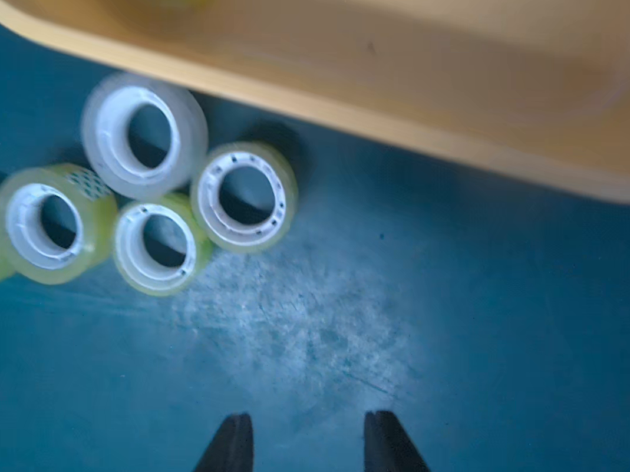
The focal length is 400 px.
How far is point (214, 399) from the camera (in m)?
0.20
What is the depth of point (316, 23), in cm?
16.3
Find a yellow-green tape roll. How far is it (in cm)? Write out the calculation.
Location: (155, 278)
Opposite edges: (118, 267), (198, 224)
Span in pixels = √((198 - 118)² + (267 - 224)²) = 91 px
Real span ≈ 4.0 cm
Depth = focal length · real span / span in pixels = 400 · 4.0 / 91 = 17.6 cm
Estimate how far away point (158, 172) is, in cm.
16.9
